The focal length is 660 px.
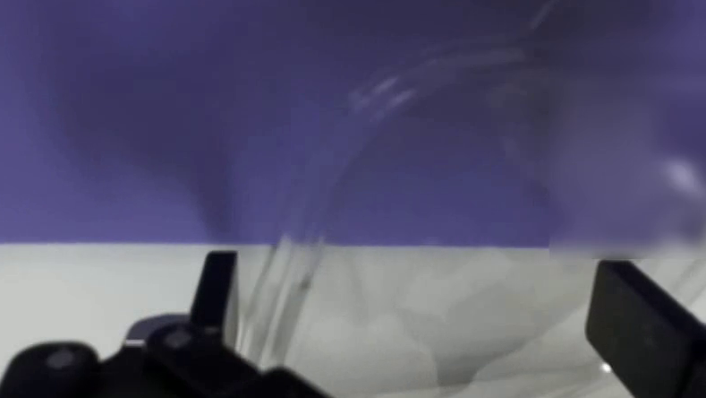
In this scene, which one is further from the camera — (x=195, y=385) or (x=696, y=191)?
(x=696, y=191)

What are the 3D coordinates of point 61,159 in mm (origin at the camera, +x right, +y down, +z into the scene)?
(-71, -10, 154)

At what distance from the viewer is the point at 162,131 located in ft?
0.525

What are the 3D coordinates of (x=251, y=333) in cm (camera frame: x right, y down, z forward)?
(-3.2, 4.2, 20.5)

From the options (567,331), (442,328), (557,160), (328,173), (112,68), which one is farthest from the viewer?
(567,331)

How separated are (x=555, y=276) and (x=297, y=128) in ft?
0.401

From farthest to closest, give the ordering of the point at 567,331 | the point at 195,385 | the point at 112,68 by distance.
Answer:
the point at 567,331, the point at 112,68, the point at 195,385

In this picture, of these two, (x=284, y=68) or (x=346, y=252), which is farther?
(x=346, y=252)

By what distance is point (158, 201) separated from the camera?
0.170 meters

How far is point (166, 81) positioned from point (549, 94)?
4.43 inches

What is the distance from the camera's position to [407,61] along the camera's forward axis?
0.578 feet

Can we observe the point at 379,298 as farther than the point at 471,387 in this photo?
No

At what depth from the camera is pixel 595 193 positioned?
23.0cm

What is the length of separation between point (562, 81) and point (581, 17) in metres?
0.019

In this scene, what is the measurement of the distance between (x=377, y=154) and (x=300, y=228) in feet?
0.101

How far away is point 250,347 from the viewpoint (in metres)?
0.208

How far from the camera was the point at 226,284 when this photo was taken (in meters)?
0.136

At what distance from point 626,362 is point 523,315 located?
0.102 metres

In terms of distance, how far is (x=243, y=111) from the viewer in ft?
0.544

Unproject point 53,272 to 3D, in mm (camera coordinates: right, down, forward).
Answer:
(-80, 20, 169)

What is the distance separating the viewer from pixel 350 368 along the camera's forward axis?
23.1 centimetres

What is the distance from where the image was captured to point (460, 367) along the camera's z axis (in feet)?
0.827
